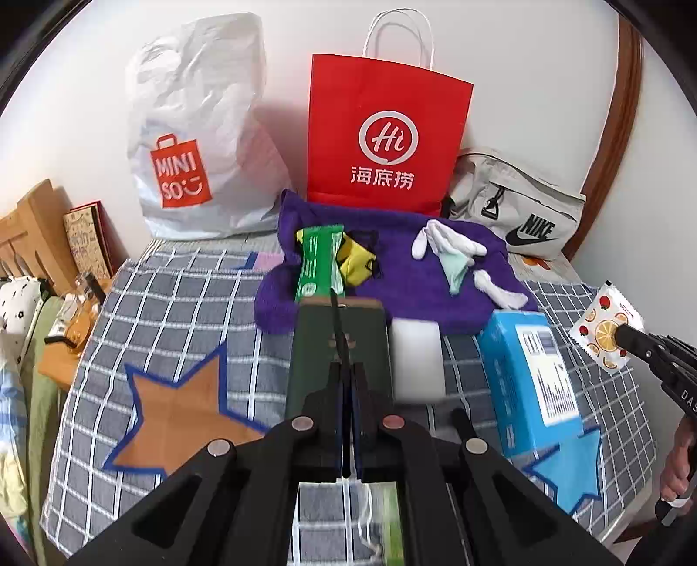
Q1. What's the distance from my viewpoint to the green packet at x=318, y=266, in cm? Use a full sentence.
A1. The green packet at x=318, y=266 is at a depth of 31.3 cm.

Q2. Where along the depth axis is the purple towel at x=401, y=279, counting from the camera, in cm? Use a full sentence.
A2. The purple towel at x=401, y=279 has a depth from the camera of 35.5 cm.

Q3. Looking at this photo, what's the depth of the beige Nike bag at x=519, y=213, in cm? Use a full sentence.
A3. The estimated depth of the beige Nike bag at x=519, y=213 from the camera is 38.9 cm.

Q4. How far from the white sponge block at x=416, y=362 is the beige Nike bag at x=519, y=213, in cm? Use a full sentence.
A4. Taking depth into account, the beige Nike bag at x=519, y=213 and the white sponge block at x=416, y=362 are 36.2 cm apart.

Q5. Is distance camera to the blue tissue pack at x=529, y=379 smaller than 40 cm?
A5. Yes.

Q6. Which is further into the scene, the orange star at x=183, y=405 or point x=340, y=96? Use a full sentence.
A6. Of the two, the orange star at x=183, y=405 and point x=340, y=96, the farther is point x=340, y=96.

